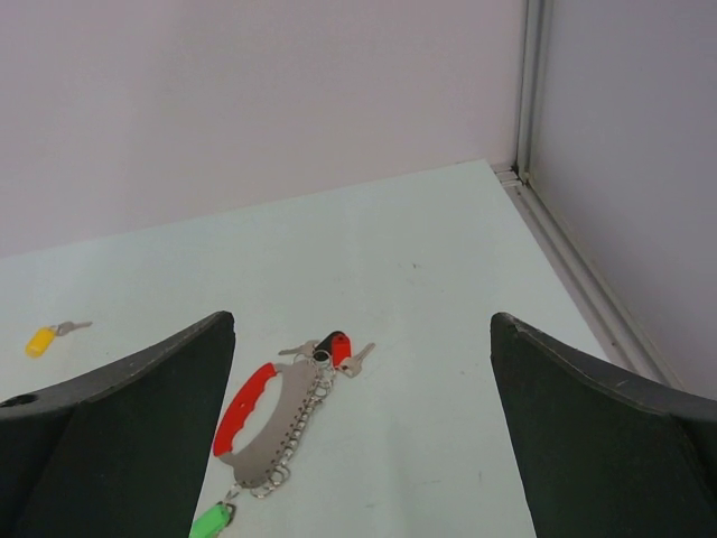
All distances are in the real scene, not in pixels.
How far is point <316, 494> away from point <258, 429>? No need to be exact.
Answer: I get 10 cm.
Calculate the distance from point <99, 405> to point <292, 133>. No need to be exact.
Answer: Straight line: 68 cm.
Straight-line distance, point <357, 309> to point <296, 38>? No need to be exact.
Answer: Looks like 39 cm.
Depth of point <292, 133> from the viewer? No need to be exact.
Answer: Estimated at 71 cm.
